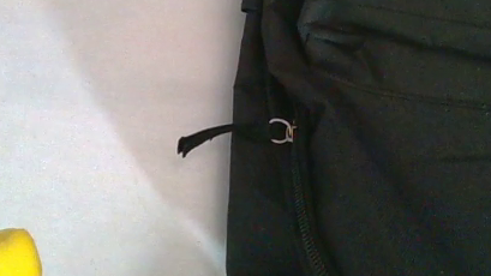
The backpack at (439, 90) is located 18.5 centimetres from the end effector's fingertips.
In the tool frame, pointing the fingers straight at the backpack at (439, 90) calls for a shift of 9.0 centimetres right and 4.7 centimetres down.
